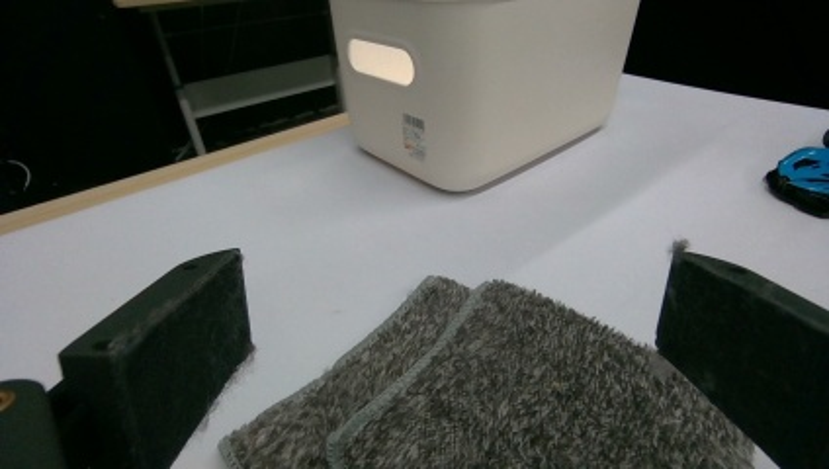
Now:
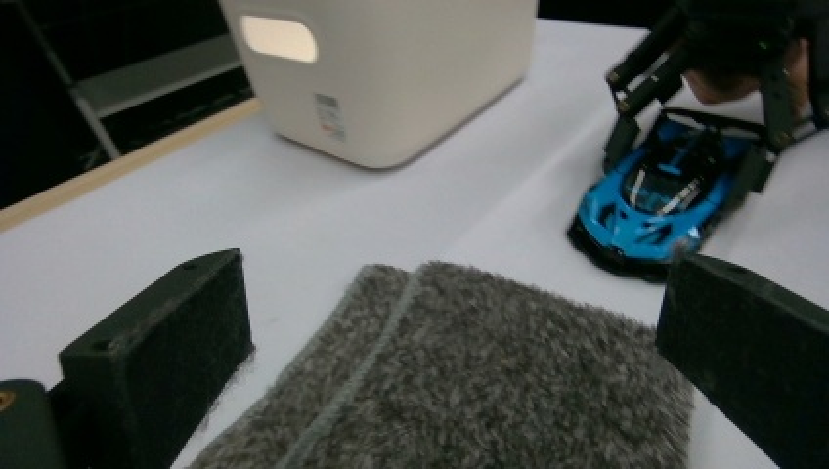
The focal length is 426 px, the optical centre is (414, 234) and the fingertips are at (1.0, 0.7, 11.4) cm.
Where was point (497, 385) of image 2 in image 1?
[546, 406]
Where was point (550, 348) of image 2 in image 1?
[603, 381]
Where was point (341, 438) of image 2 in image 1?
[390, 425]
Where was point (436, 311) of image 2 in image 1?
[495, 327]
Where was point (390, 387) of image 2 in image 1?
[441, 388]
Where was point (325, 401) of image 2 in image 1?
[377, 391]
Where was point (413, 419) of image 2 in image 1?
[461, 420]
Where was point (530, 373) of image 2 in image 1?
[580, 401]
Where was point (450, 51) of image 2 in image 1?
[537, 90]
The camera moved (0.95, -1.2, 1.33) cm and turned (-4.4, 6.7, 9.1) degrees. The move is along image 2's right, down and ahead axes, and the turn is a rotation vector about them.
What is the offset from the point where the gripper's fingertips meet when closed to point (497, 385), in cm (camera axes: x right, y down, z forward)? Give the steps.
Same point in image 1: (546, 406)
Lens distortion: small
Without the rotation = (546, 406) rotated by (4.4, -6.7, -9.1) degrees = (512, 347)
Shift in y = 347 - 385 = -38 px
Pixels from centre = 347 - 234 = 113 px
Depth = (focal length · move down - pixels from centre · move ahead) / shift = (426 · (-1.2) - 113 · 1.33) / (-38) = (-511.2 - 150.29) / (-38) = -661.49 / (-38) = 17.4 cm
Right of the camera = (x - centre x) · depth / focal length = (497 - 414) · 17.4 / 426 = 3.4 cm
Down from the camera = (y - centre y) · depth / focal length = (385 - 234) · 17.4 / 426 = 6.2 cm
Offset = (right, down, depth) - fingertips = (3.4, 6.2, 17.4) - (1.0, 0.7, 11.4) = (2.4, 5.5, 6.0) cm
Between the fingers? no
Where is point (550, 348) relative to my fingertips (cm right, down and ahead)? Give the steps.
Same point in image 1: (603, 381)
Lens distortion: small
Without the rotation = (603, 381) rotated by (4.4, -6.7, -9.1) degrees = (560, 314)
Shift in y = 314 - 348 = -34 px
Pixels from centre = 314 - 234 = 80 px
Depth = (focal length · move down - pixels from centre · move ahead) / shift = (426 · (-1.2) - 80 · 1.33) / (-34) = (-511.2 - 106.4) / (-34) = -617.6 / (-34) = 18.2 cm
Right of the camera = (x - centre x) · depth / focal length = (550 - 414) · 18.2 / 426 = 5.8 cm
Down from the camera = (y - centre y) · depth / focal length = (348 - 234) · 18.2 / 426 = 4.9 cm
Offset = (right, down, depth) - fingertips = (5.8, 4.9, 18.2) - (1.0, 0.7, 11.4) = (4.8, 4.2, 6.8) cm
Between the fingers? no
